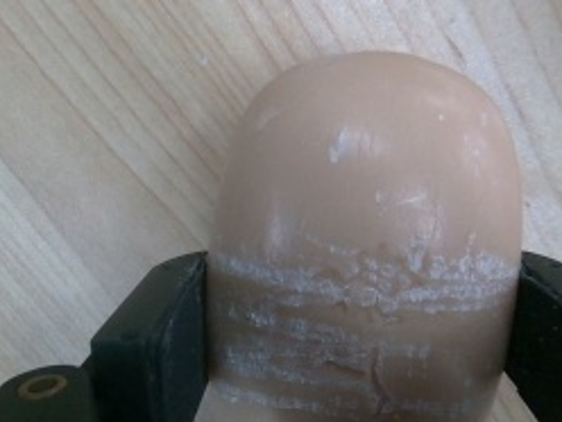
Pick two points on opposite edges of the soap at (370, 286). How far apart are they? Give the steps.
Physical span: about 4.9 cm
Endpoints: (209, 268), (513, 302)
Span in the image = sqrt((513 - 209)^2 + (302 - 268)^2) = 306 px
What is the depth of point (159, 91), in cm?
10.2
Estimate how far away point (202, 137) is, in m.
0.104
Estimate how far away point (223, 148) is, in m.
0.105
